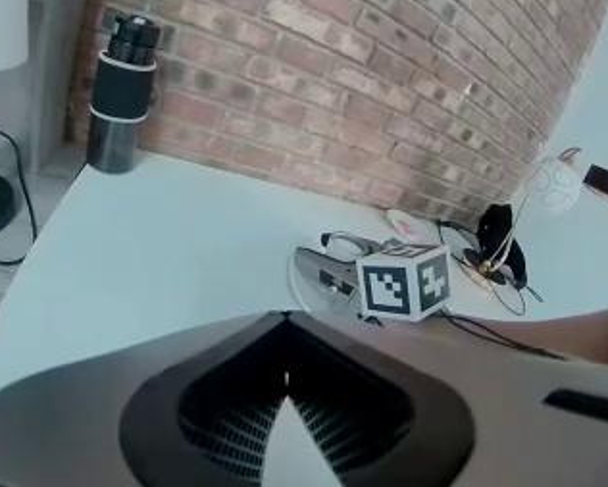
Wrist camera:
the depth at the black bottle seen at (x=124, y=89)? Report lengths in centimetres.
Maybe 32.8 centimetres.

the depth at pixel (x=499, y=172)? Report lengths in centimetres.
Roughly 88.6 centimetres from the viewpoint.

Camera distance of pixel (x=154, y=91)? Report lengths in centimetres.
Approximately 44.6 centimetres.

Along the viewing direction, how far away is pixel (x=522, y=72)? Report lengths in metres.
It's roughly 0.638 metres from the lens.

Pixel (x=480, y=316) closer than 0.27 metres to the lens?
no

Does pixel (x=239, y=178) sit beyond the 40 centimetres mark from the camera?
yes

